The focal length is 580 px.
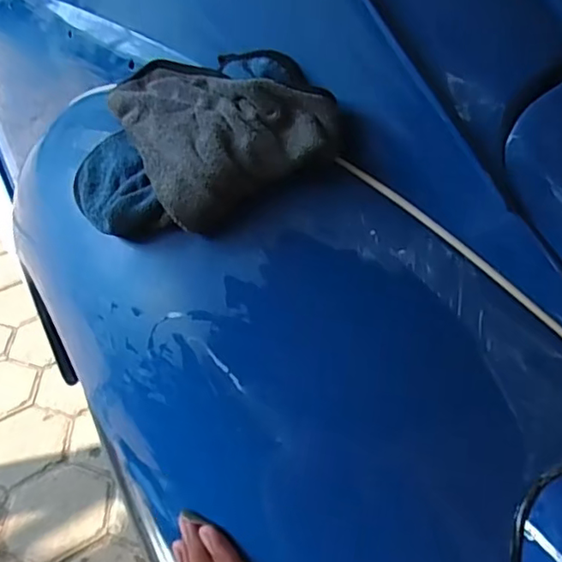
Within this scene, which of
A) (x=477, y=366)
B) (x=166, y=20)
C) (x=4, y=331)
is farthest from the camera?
(x=4, y=331)

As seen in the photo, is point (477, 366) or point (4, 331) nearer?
point (477, 366)

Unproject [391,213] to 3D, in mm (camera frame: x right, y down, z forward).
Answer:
(83, -50, 432)

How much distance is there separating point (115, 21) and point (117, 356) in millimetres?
345

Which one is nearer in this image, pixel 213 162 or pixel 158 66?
pixel 213 162

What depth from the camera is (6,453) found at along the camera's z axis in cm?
121.7

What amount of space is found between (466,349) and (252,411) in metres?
0.15

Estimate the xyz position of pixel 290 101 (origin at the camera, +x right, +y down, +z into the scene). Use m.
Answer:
(0.007, -0.133, 0.430)

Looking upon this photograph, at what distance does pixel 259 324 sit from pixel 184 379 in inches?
2.53

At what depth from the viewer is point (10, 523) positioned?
3.505 ft

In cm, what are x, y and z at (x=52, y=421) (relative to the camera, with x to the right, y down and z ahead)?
(-49.7, 30.5, 126.3)

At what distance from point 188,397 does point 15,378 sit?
1117 mm

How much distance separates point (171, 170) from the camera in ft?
1.36

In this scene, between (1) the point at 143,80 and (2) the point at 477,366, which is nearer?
(2) the point at 477,366

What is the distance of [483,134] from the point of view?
1.315ft

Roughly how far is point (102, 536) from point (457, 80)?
3.244 ft

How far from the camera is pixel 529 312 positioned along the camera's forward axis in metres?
0.41

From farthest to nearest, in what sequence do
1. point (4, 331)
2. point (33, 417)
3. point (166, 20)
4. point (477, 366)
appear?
point (4, 331) > point (33, 417) > point (166, 20) > point (477, 366)

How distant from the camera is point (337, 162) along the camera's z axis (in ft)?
1.44

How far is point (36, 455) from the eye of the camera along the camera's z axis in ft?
3.93

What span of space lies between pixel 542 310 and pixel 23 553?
100.1cm

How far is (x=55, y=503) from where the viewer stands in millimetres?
1095

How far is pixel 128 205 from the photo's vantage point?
0.42 m
